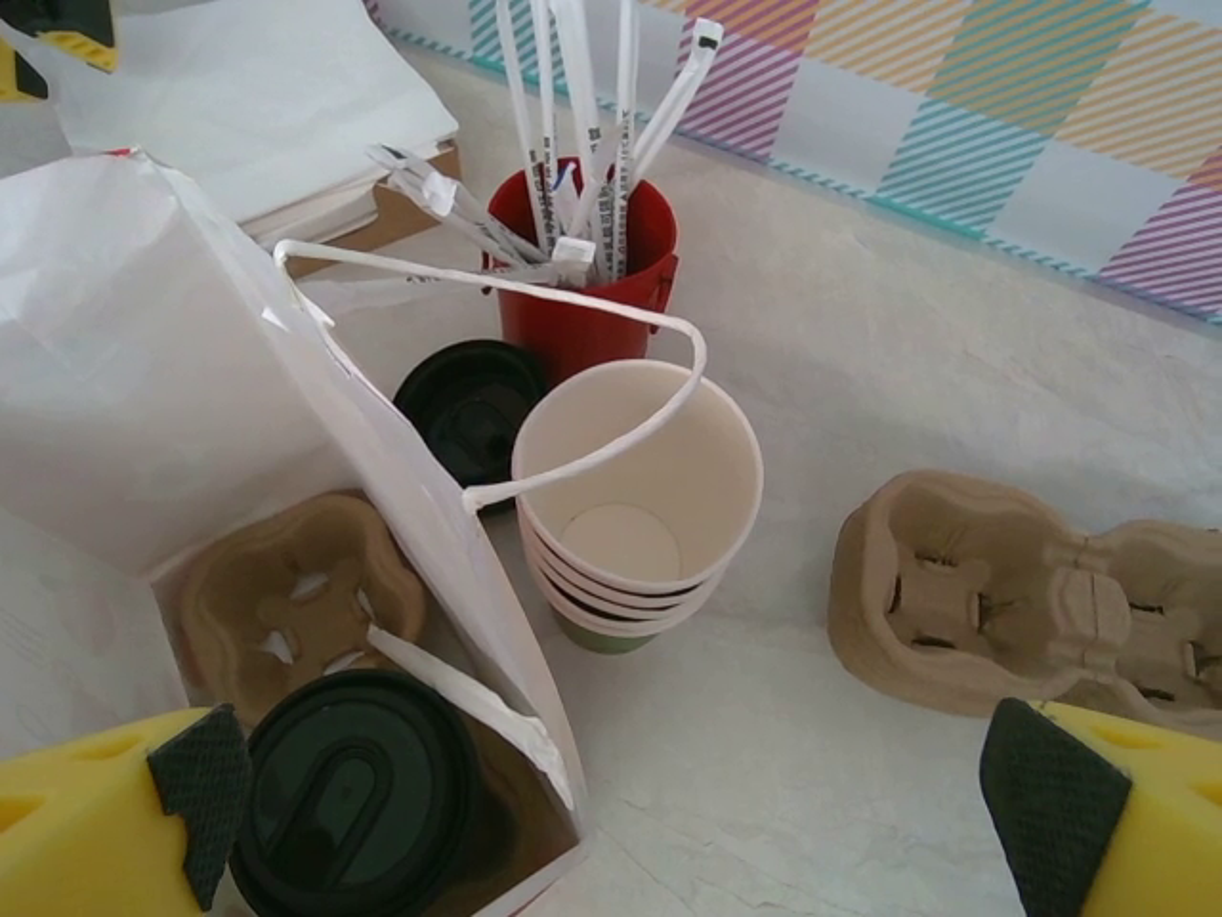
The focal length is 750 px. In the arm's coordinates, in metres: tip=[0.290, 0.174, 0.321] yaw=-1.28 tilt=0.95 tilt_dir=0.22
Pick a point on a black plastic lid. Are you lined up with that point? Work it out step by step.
Black plastic lid: pixel (354, 805)
Spot straight below the gripper: (553, 829)
Error right in the picture ≈ -0.071 m
Error up in the picture ≈ 0.004 m
Picture right, in the arm's axes = (cos(yaw), sin(yaw)) = (cos(-1.28), sin(-1.28)) = (0.287, -0.958)
Picture up, in the arm's axes = (-sin(yaw), cos(yaw)) = (0.958, 0.287)
Move = error right × picture right + error up × picture up = -0.071 × (0.287, -0.958) + 0.004 × (0.958, 0.287) = (-0.017, 0.069) m
Target = tip + move = (0.290, 0.174) + (-0.017, 0.069) = (0.273, 0.243) m
Length of the move = √((-0.017)² + 0.069²) = 0.071 m
Lined up (within 0.02 m)? 0.071 ≥ 0.02, so no
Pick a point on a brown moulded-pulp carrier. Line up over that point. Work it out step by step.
Brown moulded-pulp carrier: pixel (287, 591)
Spot straight below the gripper: (553, 829)
Error right in the picture ≈ -0.145 m
Error up in the picture ≈ 0.116 m
Picture right, in the arm's axes = (cos(yaw), sin(yaw)) = (cos(-1.28), sin(-1.28)) = (0.287, -0.958)
Picture up, in the arm's axes = (-sin(yaw), cos(yaw)) = (0.958, 0.287)
Move = error right × picture right + error up × picture up = -0.145 × (0.287, -0.958) + 0.116 × (0.958, 0.287) = (0.070, 0.172) m
Target = tip + move = (0.290, 0.174) + (0.070, 0.172) = (0.360, 0.346) m
Length of the move = √(0.070² + 0.172²) = 0.186 m
Already lined up (within 0.02 m)? 0.186 ≥ 0.02, so no
